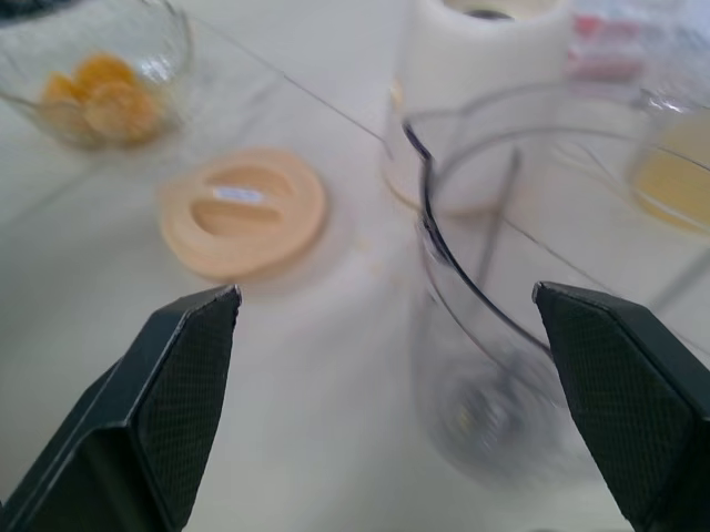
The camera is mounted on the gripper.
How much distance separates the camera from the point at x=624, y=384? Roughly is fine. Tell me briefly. Looking through the camera, the point at x=624, y=384 is about 0.07 metres away.
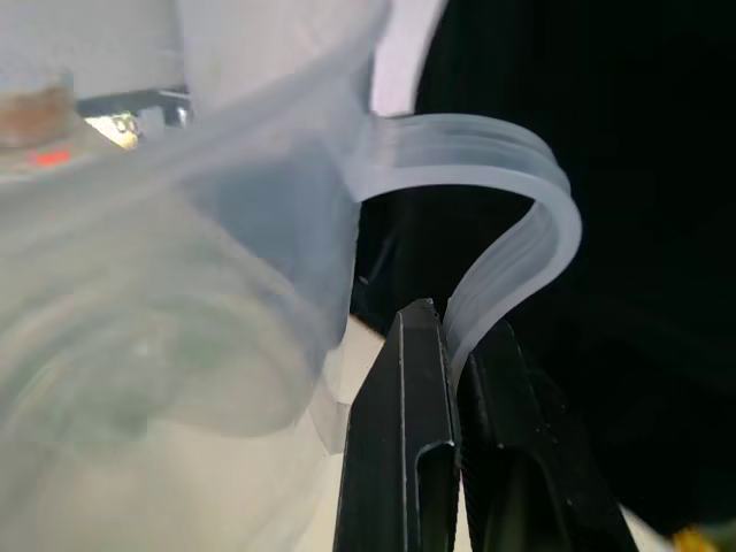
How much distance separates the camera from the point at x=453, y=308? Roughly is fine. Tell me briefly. Looking through the camera, the point at x=453, y=308 is about 0.08 metres away.
